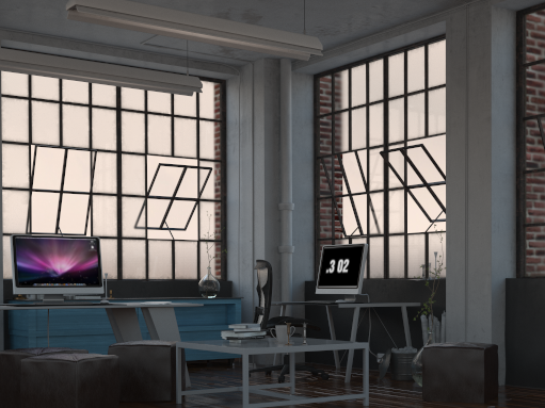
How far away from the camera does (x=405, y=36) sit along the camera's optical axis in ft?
29.3

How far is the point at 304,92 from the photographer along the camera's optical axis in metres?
10.5

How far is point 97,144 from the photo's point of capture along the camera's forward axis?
1016 centimetres

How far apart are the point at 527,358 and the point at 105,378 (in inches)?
135

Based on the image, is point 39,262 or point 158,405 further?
point 39,262

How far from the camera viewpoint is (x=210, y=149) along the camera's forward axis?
1085 centimetres

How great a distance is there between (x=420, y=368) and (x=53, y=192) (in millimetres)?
4408

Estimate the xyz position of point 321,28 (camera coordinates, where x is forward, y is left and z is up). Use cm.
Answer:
(908, -47, 164)

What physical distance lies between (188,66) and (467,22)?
343cm

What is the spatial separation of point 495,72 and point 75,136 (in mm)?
4440

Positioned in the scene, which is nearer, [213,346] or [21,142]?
[213,346]

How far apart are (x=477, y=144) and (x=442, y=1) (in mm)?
1260

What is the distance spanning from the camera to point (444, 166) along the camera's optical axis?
4018 cm

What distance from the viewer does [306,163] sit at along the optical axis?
10492 millimetres

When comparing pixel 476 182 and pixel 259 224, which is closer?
pixel 476 182

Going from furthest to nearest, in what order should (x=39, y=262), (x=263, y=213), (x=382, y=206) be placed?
(x=263, y=213) → (x=382, y=206) → (x=39, y=262)

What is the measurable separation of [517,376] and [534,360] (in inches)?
9.4

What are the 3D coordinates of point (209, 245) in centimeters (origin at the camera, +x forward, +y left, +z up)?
(1075, 70, -47)

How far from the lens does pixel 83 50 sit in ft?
32.3

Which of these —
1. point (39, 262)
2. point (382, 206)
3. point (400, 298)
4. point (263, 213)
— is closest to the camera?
point (39, 262)

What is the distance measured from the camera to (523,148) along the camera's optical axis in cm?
790

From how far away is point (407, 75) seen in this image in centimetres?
928

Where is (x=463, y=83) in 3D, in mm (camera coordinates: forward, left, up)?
(8131, -1639, 1035)
